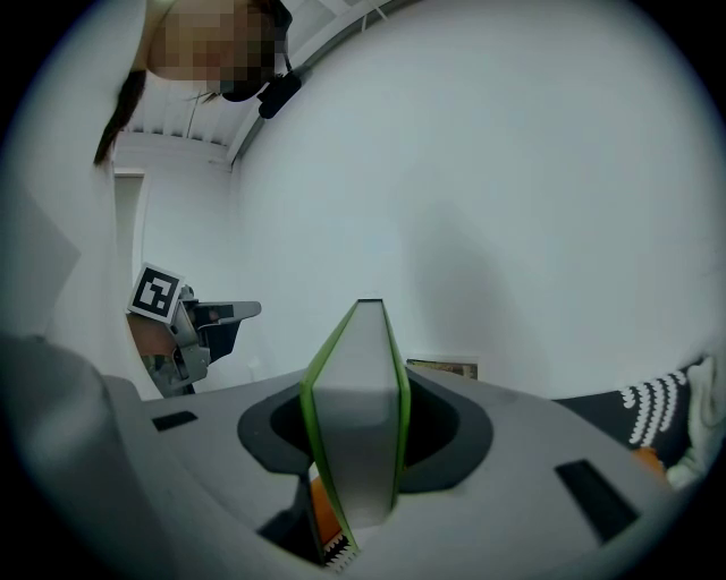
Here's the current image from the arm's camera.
(1) Find the distance between point x=295, y=339 and the camera. (in feet) A rough figure will do.
Solution: About 3 ft.
(2) What's the distance from my viewpoint to point x=280, y=287? (in feet) A rough figure will do.
Solution: 3 ft.
(3) How far away from the viewer does point x=225, y=360 sit? (in feet) A rough figure will do.
Solution: 4 ft.
(4) Give an estimate of the distance between point x=225, y=360 and point x=237, y=155. (in feet) A rough figure will do.
Solution: They're about 7 ft apart.
(5) Camera-to-point x=261, y=339 range? (in feet) A rough figure will do.
Solution: It's 4 ft away.
(6) Please tell me the depth of point x=237, y=155 as seen from the camera. (in feet) A rough figure will do.
Solution: Approximately 5 ft.
(7) please estimate depth for point x=266, y=321
(in feet) A rough figure will do.
Solution: It's 4 ft away.
